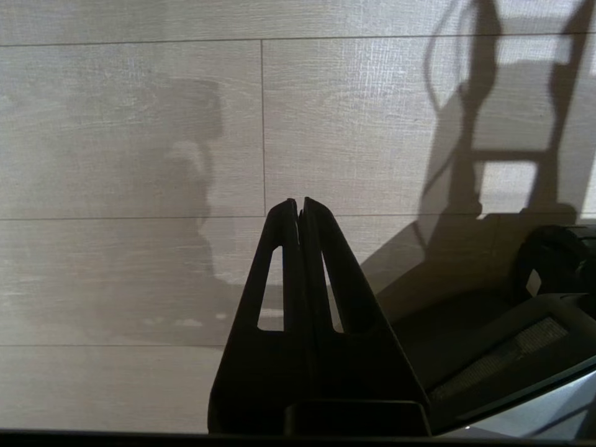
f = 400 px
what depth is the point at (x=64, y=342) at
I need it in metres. 0.54 metres
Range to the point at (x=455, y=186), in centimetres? 48 centimetres
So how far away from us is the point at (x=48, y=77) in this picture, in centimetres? 41 centimetres
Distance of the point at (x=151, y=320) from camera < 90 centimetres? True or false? true
